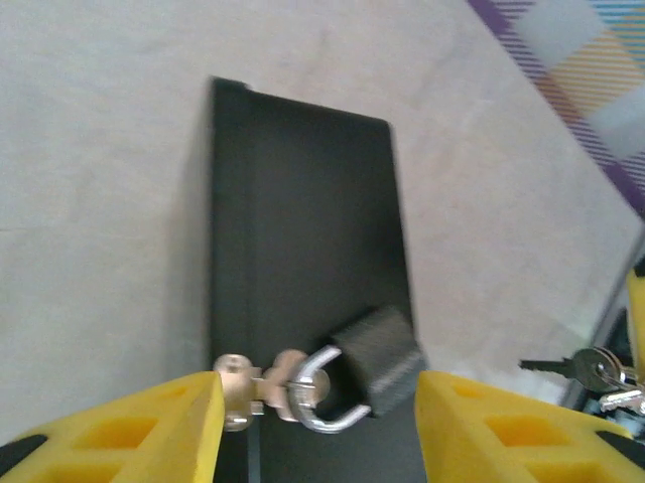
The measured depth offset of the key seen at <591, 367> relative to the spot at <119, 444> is 74 millimetres.
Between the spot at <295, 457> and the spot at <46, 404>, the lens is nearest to the spot at <295, 457>.
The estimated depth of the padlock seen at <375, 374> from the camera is 135 millimetres.
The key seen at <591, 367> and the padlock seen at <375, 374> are 83 millimetres apart.
